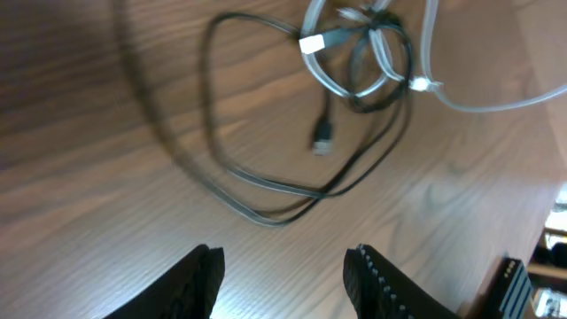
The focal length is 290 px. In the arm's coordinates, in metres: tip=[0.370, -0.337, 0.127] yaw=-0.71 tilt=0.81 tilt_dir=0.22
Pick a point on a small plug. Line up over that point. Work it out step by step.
Small plug: pixel (323, 128)
Going straight down, the gripper lands at: (184, 230)
Offset right in the image ≈ 0.123 m
Offset up in the image ≈ 0.094 m
Image right, in the arm's axes = (cos(yaw), sin(yaw)) = (cos(-0.71), sin(-0.71)) = (0.758, -0.652)
Image up, in the arm's axes = (-sin(yaw), cos(yaw)) = (0.652, 0.758)
Move = offset right * image right + offset up * image up = 0.123 * (0.758, -0.652) + 0.094 * (0.652, 0.758) = (0.155, -0.009) m
Goal = tip + move = (0.370, -0.337) + (0.155, -0.009) = (0.525, -0.346) m
Length of the move = sqrt(0.155^2 + (-0.009)^2) = 0.155 m
Already lined up (within 0.02 m)? 0.155 >= 0.02, so no
